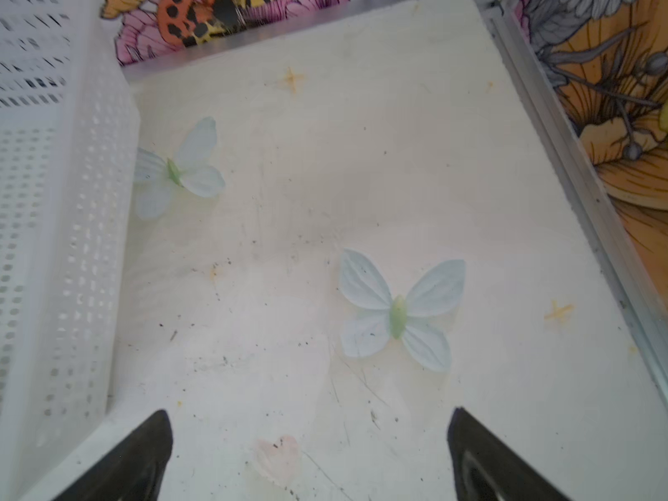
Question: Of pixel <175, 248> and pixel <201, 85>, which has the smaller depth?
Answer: pixel <175, 248>

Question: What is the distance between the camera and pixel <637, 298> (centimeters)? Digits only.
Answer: 27.9

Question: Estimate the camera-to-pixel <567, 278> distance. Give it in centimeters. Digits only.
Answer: 24.1

